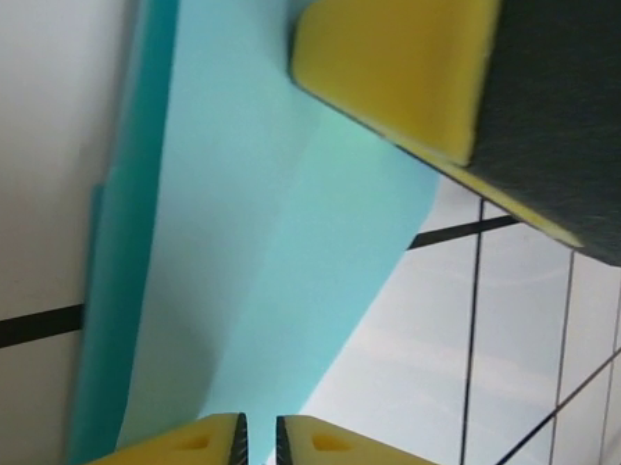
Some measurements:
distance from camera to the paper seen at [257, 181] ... 10.6 cm.
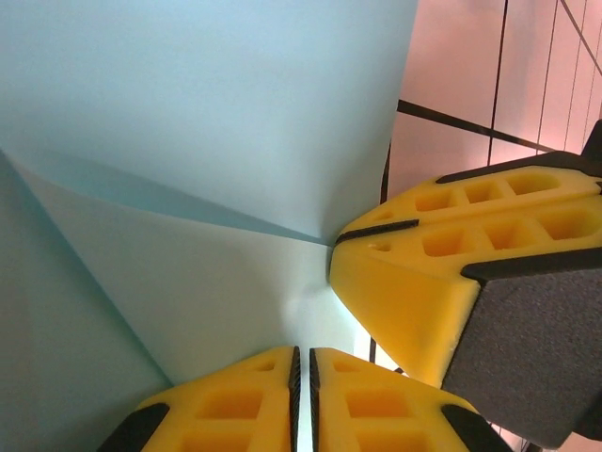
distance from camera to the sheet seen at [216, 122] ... 7.4 cm.
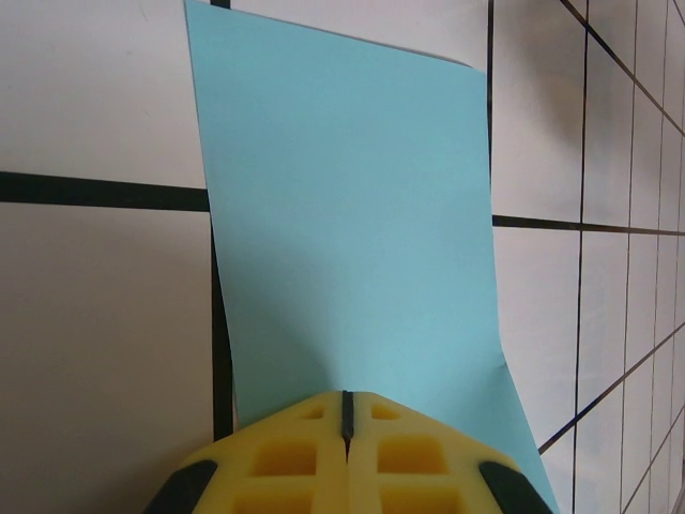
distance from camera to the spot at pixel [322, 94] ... 9.2 cm.
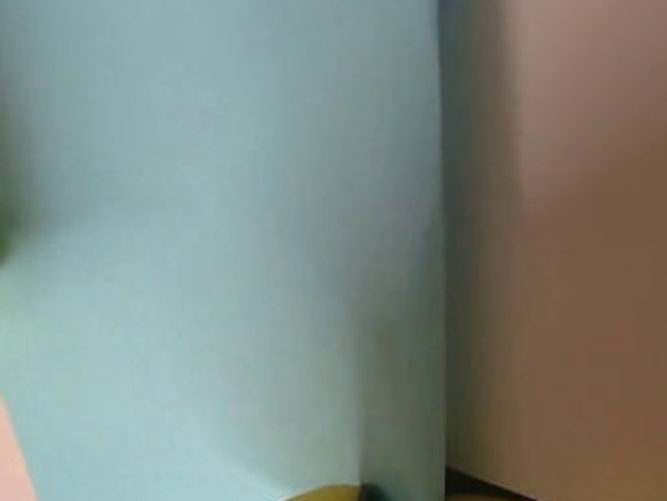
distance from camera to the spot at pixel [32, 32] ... 10.0 cm.
